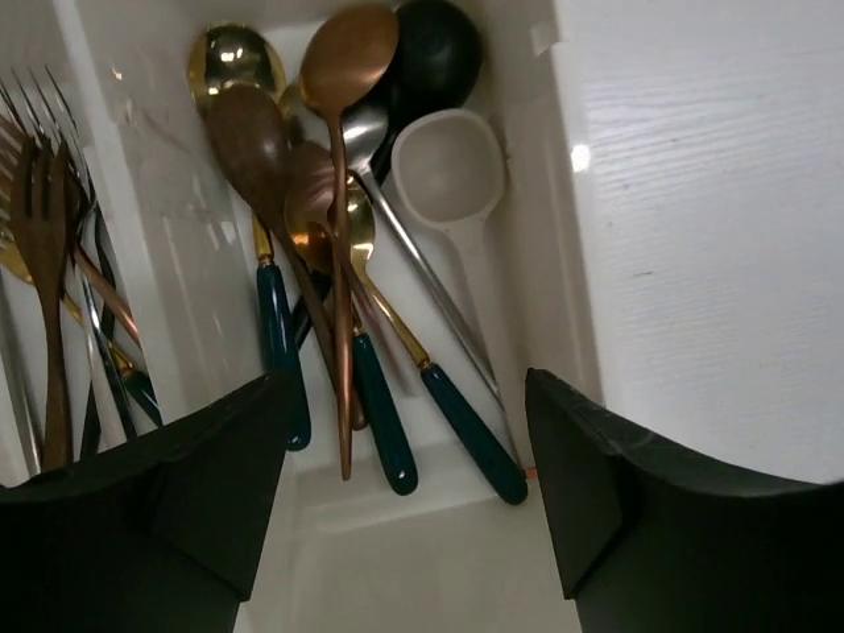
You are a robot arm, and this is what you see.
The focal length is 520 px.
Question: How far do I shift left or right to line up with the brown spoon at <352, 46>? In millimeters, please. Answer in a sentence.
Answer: The arm's lateral step to align the jaws with the brown spoon at <352, 46> is 23 millimeters to the left.

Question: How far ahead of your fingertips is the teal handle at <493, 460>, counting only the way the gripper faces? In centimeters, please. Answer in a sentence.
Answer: For the fingertips to be even with the teal handle at <493, 460>, the arm must advance 2.5 centimeters.

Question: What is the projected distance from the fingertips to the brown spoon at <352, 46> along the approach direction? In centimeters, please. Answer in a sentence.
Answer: The axial distance from the jaws to the brown spoon at <352, 46> is 13.3 centimeters.

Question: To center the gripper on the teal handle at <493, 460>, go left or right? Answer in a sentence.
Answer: Relative to my fingers, the teal handle at <493, 460> is on my right.

